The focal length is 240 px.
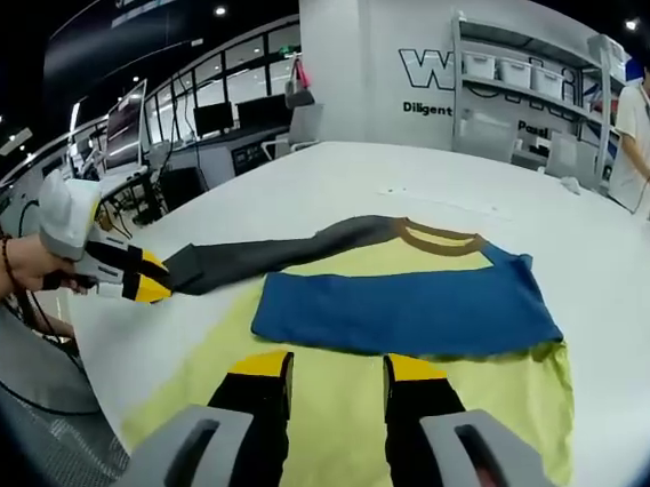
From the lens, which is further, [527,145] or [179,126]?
[179,126]

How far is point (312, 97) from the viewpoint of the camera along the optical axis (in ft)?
7.660

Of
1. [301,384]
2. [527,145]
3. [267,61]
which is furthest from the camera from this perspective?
[267,61]

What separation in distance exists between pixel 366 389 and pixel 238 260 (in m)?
0.226

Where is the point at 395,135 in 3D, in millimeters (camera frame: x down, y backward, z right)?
(-1206, -2422, 780)

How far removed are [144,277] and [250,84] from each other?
425.9cm

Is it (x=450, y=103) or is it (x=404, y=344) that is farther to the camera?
(x=450, y=103)

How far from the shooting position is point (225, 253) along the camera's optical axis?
1.078ft

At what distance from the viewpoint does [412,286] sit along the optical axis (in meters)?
0.248

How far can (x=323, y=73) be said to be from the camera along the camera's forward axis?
218.8 centimetres

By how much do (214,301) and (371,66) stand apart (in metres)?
2.802

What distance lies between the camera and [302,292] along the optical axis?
0.254 meters

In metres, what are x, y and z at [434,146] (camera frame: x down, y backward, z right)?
(-1.059, -2.295, 1.188)

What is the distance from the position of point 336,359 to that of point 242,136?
2.361m

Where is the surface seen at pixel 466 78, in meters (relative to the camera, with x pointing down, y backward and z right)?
(-1.317, -1.333, 1.105)

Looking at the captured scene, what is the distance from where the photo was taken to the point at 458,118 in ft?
5.086

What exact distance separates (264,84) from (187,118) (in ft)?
7.257

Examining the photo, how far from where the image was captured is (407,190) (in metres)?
0.502

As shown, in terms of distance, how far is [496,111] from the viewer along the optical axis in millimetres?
1754

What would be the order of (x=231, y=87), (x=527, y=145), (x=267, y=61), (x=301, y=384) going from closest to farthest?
(x=301, y=384) < (x=527, y=145) < (x=267, y=61) < (x=231, y=87)

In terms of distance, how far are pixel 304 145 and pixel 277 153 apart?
1.582 feet

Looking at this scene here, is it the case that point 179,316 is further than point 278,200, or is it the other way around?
point 278,200

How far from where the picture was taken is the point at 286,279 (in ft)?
0.890
